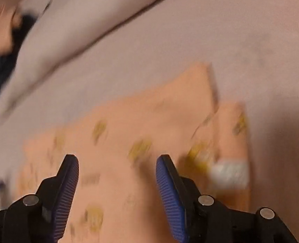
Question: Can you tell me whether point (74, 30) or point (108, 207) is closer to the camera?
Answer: point (108, 207)

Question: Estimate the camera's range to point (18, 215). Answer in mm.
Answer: 62

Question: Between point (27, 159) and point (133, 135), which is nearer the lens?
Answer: point (133, 135)

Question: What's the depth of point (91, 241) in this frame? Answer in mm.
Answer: 152

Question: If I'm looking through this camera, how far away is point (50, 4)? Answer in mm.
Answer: 403

